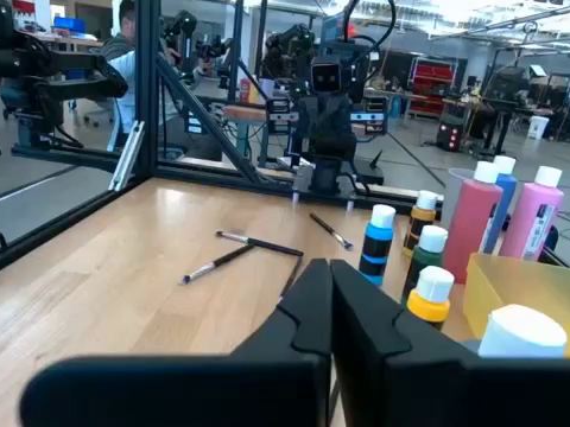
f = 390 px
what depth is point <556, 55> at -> Roughly 4.432 m from the viewpoint.
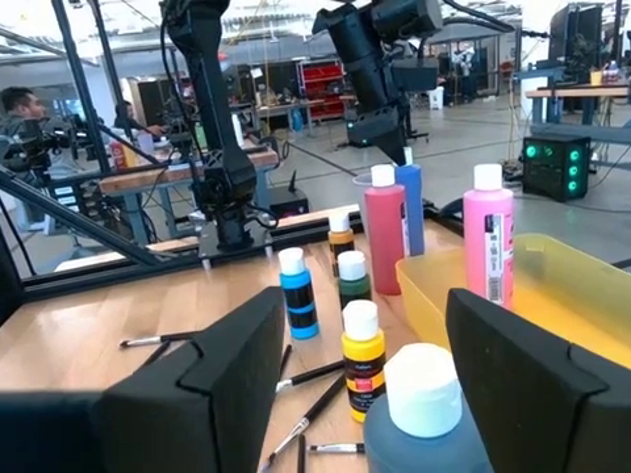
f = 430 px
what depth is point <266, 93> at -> Roughly 4.982 m from the viewpoint.
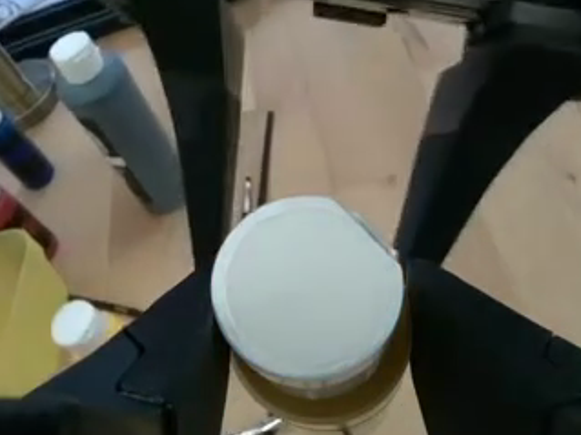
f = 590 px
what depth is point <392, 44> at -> Roughly 0.526 m from the viewpoint.
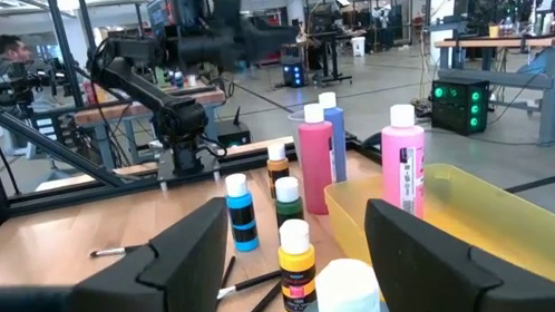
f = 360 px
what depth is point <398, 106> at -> Roughly 0.453 m from the viewpoint.
